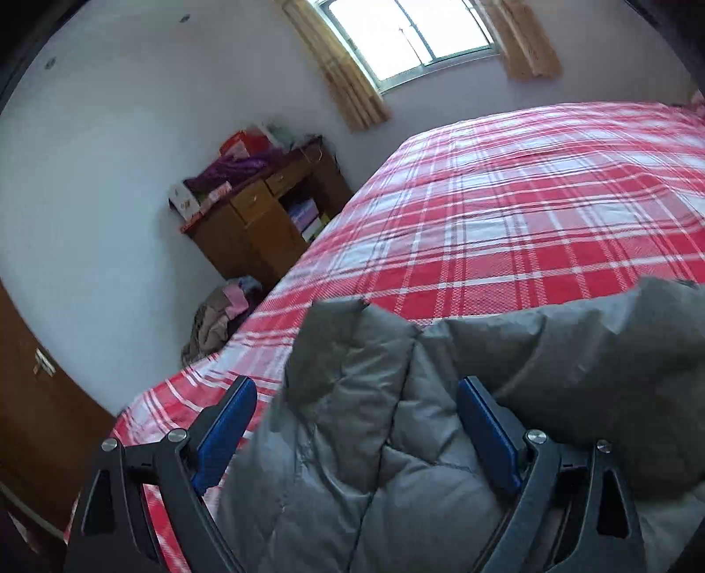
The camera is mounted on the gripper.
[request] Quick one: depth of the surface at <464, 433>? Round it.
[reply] 10 centimetres
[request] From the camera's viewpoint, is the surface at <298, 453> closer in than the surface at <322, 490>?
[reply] No
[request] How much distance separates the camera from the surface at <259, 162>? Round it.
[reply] 137 centimetres
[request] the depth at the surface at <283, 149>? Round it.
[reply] 157 centimetres
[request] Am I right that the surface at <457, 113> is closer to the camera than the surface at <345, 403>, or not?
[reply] No
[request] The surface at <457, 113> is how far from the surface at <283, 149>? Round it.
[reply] 119 centimetres
